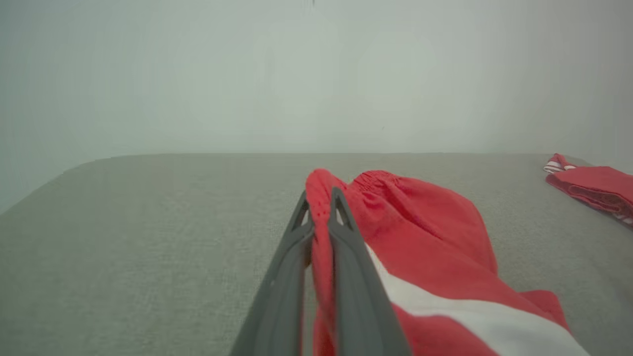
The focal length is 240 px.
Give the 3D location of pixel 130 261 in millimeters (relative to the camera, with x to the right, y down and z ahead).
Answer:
(-169, 67, 210)

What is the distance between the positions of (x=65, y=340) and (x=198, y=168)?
24.5 centimetres

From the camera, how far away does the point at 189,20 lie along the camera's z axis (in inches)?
17.19

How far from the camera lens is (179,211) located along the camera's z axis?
0.878 feet

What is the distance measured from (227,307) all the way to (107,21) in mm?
567

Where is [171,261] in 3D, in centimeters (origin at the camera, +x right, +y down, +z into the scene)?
(-13.1, 6.7, 21.1)

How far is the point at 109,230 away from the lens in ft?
0.789

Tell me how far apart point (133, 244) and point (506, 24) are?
2.603 ft

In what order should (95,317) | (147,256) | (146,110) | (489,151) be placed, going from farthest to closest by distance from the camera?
(489,151), (146,110), (147,256), (95,317)

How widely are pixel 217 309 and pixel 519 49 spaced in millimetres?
790

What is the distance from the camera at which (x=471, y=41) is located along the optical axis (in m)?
0.519

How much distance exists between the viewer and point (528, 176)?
398mm

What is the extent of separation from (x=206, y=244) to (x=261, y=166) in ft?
0.539

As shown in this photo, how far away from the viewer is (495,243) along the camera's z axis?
253 mm

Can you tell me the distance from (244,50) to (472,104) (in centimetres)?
56.2

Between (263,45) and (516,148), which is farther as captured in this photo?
(516,148)

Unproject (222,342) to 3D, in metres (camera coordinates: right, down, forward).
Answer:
(-0.066, 0.109, 0.163)

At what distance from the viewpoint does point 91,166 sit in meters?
0.365

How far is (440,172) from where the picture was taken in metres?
0.388

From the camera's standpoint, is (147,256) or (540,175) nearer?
(147,256)

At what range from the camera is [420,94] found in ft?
1.858

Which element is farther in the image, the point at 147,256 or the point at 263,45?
the point at 263,45

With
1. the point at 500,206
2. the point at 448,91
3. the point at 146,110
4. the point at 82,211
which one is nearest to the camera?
the point at 82,211
